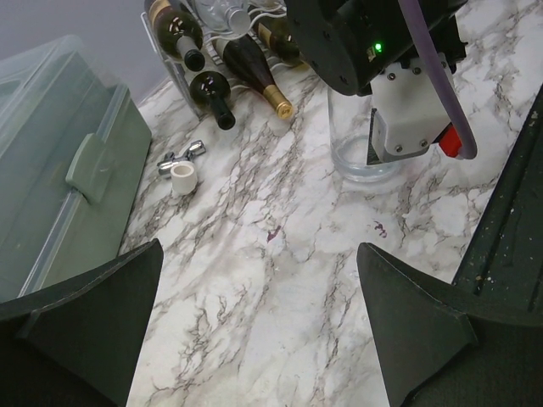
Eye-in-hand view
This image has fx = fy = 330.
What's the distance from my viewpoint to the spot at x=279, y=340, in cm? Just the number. 35.3
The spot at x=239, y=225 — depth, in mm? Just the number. 460
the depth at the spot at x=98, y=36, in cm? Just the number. 66.8
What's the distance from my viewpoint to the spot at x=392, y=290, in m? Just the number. 0.107
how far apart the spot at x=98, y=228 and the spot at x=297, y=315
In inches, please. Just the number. 11.6
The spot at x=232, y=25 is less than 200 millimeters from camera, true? No.
